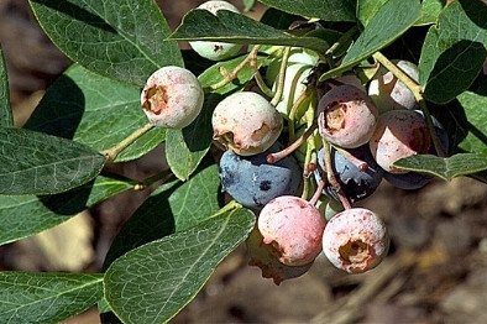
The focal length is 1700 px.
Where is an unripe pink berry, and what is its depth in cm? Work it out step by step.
Position in the image: (292, 229)
Endpoints: (273, 199), (310, 261)
Apparent size = √((310 - 273)² + (261 - 199)²) = 72 px
True size ≈ 1.2 cm
Depth = focal length · true size / apparent size = 1700 · 1.2 / 72 = 28.3 cm
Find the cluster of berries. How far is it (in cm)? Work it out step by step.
Position in the image: (323, 150)
Endpoints: (157, 71), (419, 187)
Apparent size = √((419 - 157)² + (187 - 71)²) = 287 px
True size ≈ 5.0 cm
Depth = focal length · true size / apparent size = 1700 · 5.0 / 287 = 29.6 cm
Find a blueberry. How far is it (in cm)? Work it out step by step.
Position in the image: (258, 177)
Endpoints: (219, 176), (300, 178)
Apparent size = √((300 - 219)² + (178 - 176)²) = 81 px
True size ≈ 1.4 cm
Depth = focal length · true size / apparent size = 1700 · 1.4 / 81 = 29.4 cm
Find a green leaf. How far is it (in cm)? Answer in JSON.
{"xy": [97, 11], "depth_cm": 31.4}
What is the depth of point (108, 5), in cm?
31.5
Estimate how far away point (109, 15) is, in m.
0.316
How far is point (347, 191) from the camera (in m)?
0.298
